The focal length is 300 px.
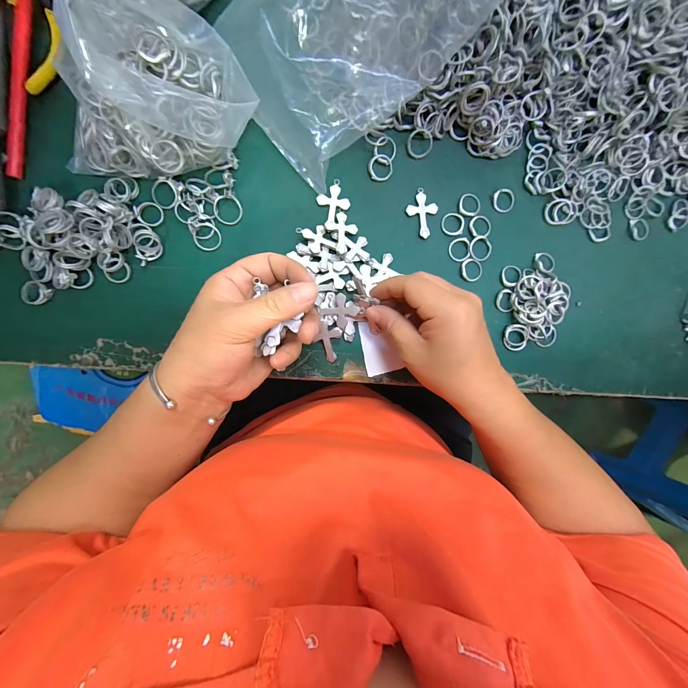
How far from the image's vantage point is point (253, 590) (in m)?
0.139

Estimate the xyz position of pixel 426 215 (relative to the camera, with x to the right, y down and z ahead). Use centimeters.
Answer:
(7.6, -11.9, 28.1)

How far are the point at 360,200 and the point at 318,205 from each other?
0.038m

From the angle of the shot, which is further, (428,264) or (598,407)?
(598,407)

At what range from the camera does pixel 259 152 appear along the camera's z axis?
0.877 feet

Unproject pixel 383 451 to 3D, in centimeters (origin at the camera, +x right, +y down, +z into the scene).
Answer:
(2.9, 8.0, 22.8)

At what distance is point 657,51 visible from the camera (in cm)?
25.3

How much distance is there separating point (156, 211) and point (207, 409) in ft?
0.581

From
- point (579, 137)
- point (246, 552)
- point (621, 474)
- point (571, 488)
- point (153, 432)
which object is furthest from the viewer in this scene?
point (621, 474)

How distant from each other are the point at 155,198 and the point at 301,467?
9.73 inches

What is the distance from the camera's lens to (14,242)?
246mm

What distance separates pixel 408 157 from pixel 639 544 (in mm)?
355

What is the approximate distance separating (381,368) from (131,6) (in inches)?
11.63

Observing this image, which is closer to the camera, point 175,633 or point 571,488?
point 175,633

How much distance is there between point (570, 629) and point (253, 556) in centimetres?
15.6

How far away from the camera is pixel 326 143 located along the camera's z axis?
0.240 meters

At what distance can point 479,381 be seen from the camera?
214mm

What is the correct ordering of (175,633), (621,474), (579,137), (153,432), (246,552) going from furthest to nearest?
1. (621,474)
2. (579,137)
3. (153,432)
4. (246,552)
5. (175,633)

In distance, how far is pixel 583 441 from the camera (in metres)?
1.093

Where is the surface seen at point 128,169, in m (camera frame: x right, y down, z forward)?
(-0.176, -0.142, 0.248)

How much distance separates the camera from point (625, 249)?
1.002 feet

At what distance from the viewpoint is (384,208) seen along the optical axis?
278 mm
